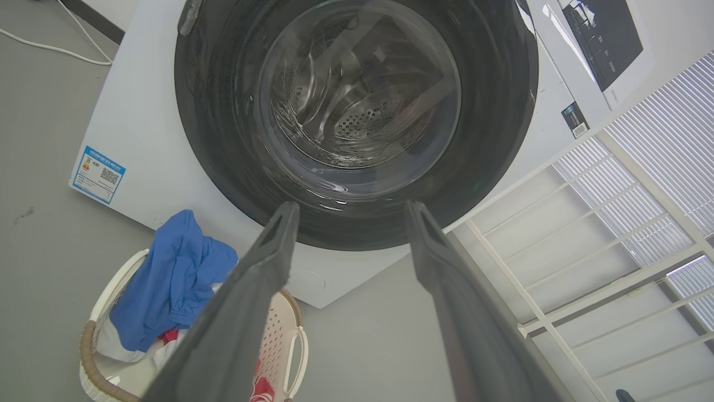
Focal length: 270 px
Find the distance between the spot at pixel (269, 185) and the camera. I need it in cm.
46cm
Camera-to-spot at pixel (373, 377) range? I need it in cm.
76cm
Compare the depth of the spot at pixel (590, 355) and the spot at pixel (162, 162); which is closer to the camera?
the spot at pixel (162, 162)
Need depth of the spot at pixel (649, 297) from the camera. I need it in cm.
138cm
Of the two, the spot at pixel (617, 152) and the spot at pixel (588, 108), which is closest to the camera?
the spot at pixel (588, 108)
